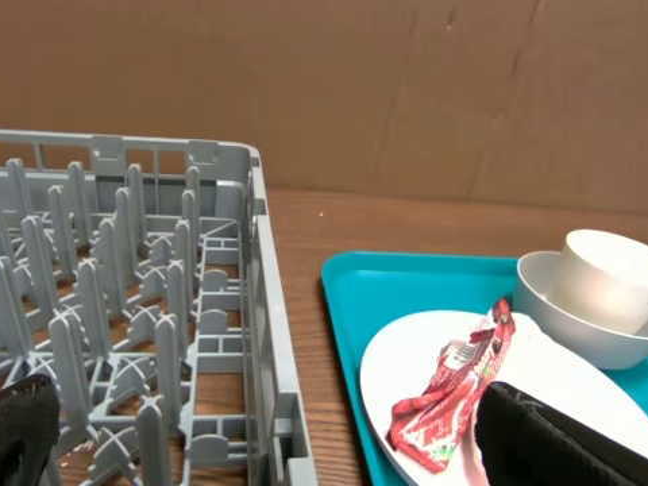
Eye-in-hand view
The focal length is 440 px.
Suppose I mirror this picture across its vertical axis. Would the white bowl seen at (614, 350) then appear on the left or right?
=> left
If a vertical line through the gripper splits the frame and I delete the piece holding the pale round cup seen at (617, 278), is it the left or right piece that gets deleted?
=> right
